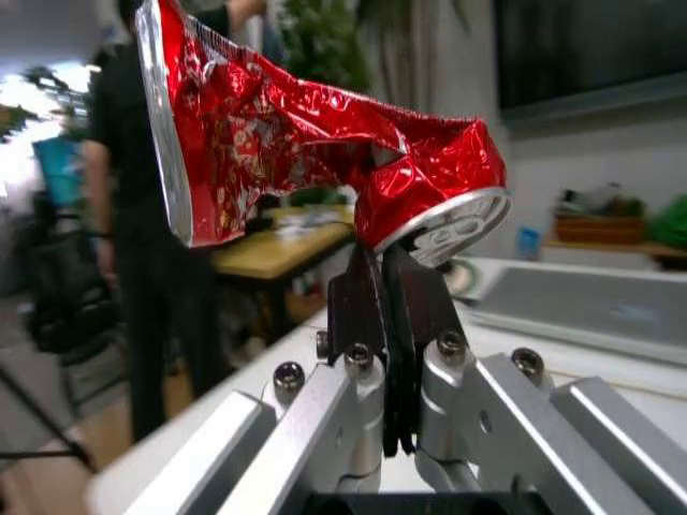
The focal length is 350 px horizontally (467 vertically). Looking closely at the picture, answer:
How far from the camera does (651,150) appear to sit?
5.838ft

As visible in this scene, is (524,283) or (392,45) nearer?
(524,283)

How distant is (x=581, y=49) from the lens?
1.763m

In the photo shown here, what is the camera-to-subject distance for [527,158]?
217.4 centimetres

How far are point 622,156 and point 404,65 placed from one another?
1329 mm

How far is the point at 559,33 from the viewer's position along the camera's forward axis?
1.806 metres

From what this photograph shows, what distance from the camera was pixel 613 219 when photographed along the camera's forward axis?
1690 millimetres

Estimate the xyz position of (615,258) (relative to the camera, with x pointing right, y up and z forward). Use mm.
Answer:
(1350, -1, 1662)

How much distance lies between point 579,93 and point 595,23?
25.1 centimetres

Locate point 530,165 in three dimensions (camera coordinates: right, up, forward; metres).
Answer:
(1.216, 0.436, 2.172)

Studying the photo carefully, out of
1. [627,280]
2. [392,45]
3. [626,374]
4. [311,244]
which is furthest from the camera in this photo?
[392,45]

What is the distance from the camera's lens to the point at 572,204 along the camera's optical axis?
182.7cm

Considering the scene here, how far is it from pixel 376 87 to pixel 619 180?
1.607 m

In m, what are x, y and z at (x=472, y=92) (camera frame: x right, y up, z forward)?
(0.893, 0.821, 2.290)

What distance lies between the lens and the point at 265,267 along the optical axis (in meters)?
1.274

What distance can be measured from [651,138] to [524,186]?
630 millimetres

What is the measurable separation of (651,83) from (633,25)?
220 mm

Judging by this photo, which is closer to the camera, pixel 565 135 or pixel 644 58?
pixel 644 58

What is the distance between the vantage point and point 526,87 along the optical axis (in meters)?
1.977

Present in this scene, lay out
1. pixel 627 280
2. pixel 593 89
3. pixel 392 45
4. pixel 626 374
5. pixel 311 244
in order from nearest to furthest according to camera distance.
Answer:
pixel 626 374
pixel 627 280
pixel 311 244
pixel 593 89
pixel 392 45

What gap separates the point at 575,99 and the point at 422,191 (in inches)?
86.72

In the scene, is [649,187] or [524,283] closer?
[524,283]

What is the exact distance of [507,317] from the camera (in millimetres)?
569
